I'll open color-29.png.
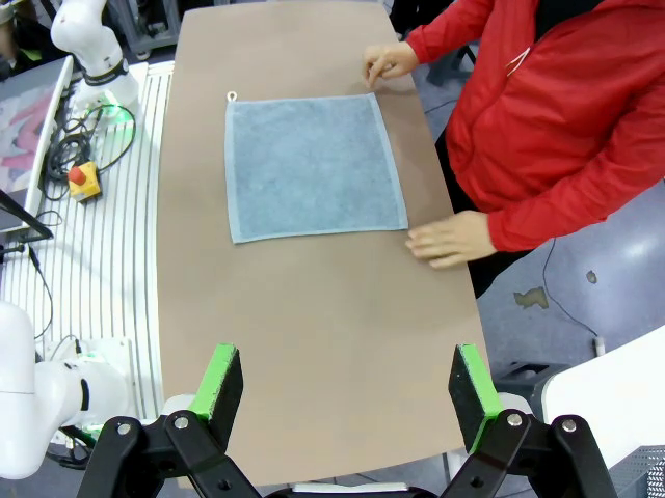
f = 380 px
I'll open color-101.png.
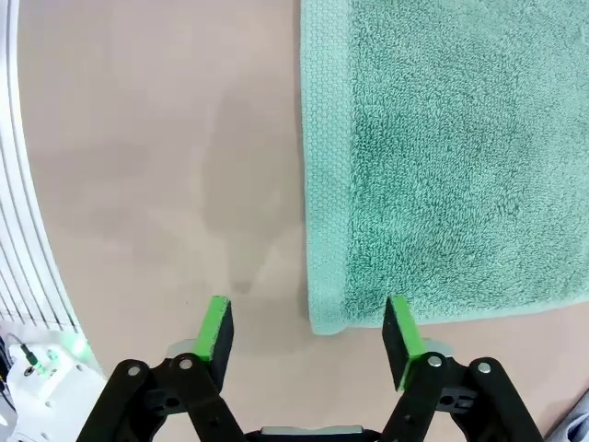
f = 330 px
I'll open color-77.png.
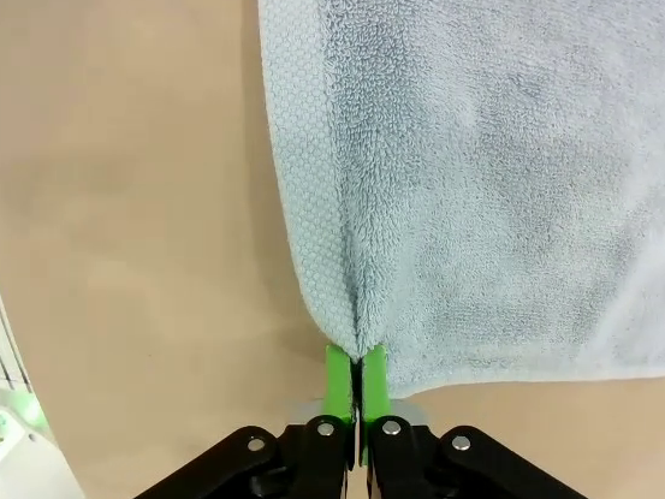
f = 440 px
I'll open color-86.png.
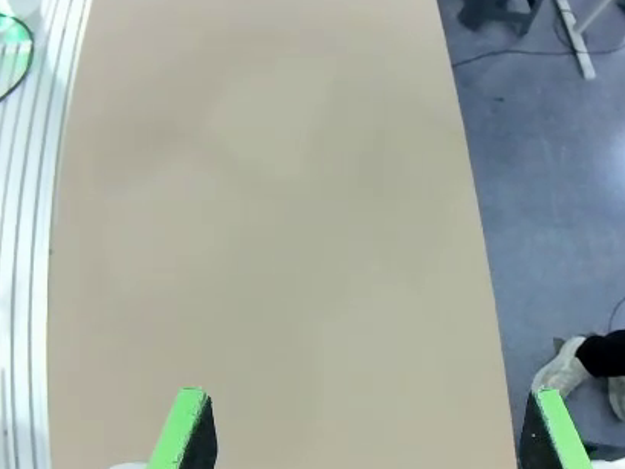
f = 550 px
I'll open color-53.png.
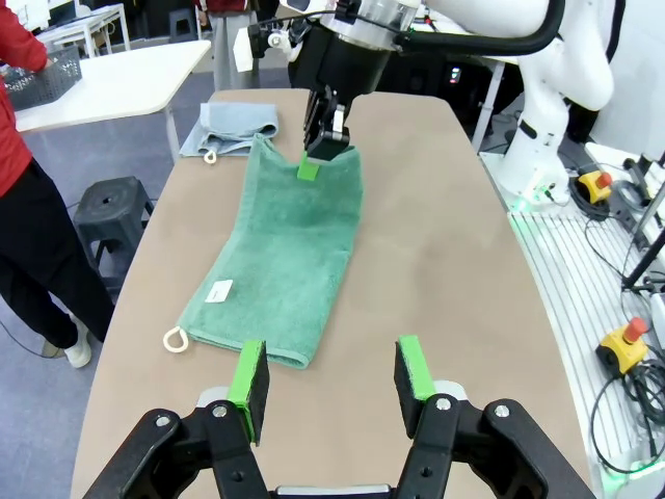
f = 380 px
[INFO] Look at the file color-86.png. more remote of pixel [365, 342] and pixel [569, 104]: Pixel [569, 104]
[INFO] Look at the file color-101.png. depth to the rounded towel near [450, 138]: 129 mm
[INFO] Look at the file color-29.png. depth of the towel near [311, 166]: 754 mm
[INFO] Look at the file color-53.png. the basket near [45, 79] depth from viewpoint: 861 mm
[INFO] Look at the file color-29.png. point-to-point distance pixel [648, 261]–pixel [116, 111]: 2963 mm
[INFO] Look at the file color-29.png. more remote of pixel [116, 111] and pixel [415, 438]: Pixel [116, 111]
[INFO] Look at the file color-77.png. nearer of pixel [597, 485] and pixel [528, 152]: Pixel [528, 152]
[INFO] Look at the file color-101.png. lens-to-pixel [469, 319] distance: 168 mm
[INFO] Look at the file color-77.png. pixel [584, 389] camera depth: 177 mm
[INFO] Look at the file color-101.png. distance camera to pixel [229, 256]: 154 mm
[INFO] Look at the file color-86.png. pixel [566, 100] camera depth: 2126 mm
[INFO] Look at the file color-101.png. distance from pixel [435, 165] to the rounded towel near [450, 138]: 14 mm
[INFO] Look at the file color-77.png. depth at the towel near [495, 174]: 136 mm
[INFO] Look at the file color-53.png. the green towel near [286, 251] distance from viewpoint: 529 mm
